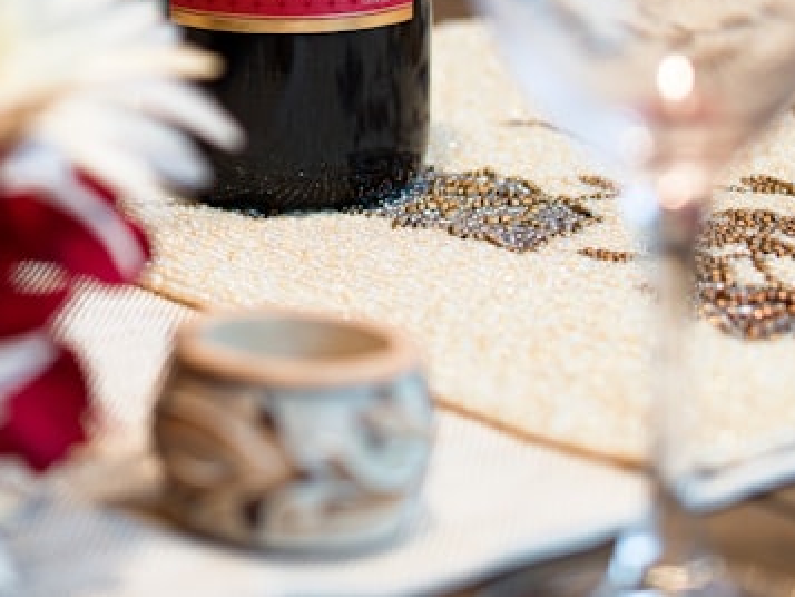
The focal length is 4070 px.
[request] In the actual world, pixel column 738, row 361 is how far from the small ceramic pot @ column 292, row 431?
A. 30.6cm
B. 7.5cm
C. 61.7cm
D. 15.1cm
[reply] D
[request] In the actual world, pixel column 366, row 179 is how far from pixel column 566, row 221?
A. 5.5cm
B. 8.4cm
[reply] A
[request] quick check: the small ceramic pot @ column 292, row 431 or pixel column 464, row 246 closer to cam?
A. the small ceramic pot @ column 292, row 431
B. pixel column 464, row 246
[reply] A
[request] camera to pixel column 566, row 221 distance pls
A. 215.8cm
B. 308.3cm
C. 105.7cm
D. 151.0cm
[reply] C
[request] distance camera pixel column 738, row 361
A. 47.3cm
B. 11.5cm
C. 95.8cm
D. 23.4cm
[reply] C
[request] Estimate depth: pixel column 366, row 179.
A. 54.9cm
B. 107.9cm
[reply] B
